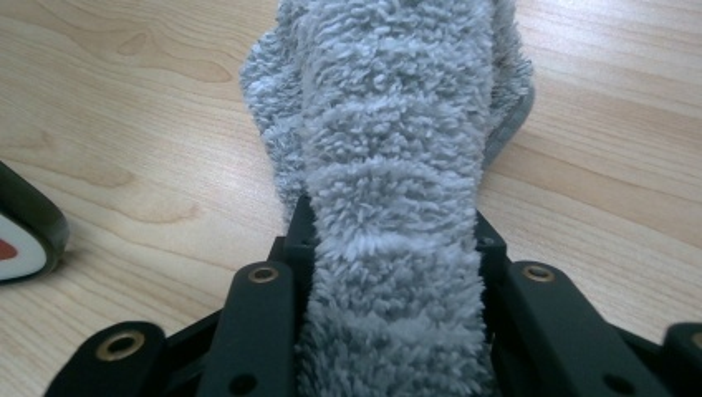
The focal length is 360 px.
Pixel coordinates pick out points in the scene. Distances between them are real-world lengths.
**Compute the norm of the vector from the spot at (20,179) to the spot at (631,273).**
18.8 centimeters

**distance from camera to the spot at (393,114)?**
6.4 centimeters

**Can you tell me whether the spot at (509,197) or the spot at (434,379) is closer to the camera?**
the spot at (434,379)

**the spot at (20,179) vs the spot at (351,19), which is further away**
the spot at (20,179)

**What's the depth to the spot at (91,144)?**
15.2 centimeters

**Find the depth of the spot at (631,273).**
10.9 centimeters

